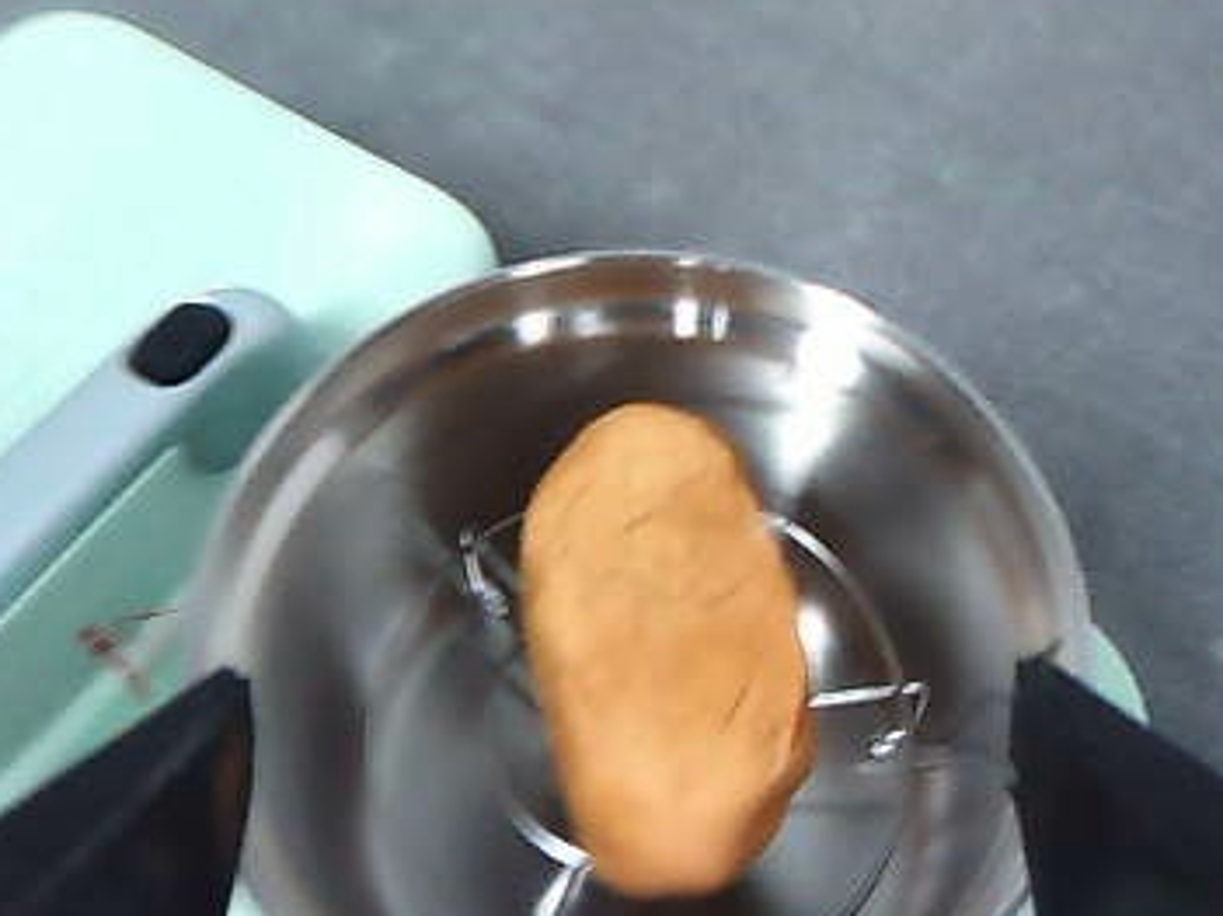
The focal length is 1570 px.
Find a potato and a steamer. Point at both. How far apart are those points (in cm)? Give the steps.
Potato: at (667, 642), depth ≈ 27.1 cm
Steamer: at (879, 451), depth ≈ 29.6 cm
Gap in the image plane ≈ 5.2 cm
Depth gap = 29.6 - 27.1 = 2.5 cm
Distance = √(gap in the image plane² + depth gap²) = √(5.2² + 2.5²) = 5.8 cm
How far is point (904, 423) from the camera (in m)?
0.291
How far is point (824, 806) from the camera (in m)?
0.303
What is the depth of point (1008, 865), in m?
0.245
